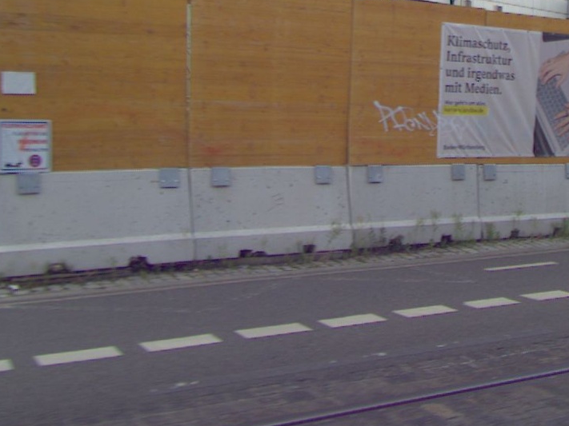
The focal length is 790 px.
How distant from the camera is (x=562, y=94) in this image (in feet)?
36.2

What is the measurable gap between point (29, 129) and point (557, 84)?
281 inches

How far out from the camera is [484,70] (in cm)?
1033

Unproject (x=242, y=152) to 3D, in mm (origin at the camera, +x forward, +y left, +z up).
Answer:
(9115, 465, 678)

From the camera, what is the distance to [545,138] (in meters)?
11.1

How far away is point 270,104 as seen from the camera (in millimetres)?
9160

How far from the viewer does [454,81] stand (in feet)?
33.3

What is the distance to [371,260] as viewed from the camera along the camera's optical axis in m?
9.14

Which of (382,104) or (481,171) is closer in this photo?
(382,104)

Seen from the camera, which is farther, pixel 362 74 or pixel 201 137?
pixel 362 74

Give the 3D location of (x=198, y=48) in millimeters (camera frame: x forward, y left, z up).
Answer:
(8739, 937, 1760)

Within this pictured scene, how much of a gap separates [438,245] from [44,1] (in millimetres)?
5404

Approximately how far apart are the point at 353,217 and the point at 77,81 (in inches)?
141

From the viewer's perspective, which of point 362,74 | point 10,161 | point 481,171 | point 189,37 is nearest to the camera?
point 10,161

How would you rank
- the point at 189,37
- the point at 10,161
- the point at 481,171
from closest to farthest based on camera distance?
the point at 10,161 < the point at 189,37 < the point at 481,171

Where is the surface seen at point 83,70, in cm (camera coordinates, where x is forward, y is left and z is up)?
(828, 206, 142)

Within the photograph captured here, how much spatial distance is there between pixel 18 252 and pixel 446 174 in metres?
5.27

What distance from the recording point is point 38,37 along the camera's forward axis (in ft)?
26.5

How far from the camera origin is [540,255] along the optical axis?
29.8 ft

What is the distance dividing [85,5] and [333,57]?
292 cm

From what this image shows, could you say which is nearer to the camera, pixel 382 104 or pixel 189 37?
pixel 189 37

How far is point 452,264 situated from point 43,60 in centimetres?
473

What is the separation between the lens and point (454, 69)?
10132 mm
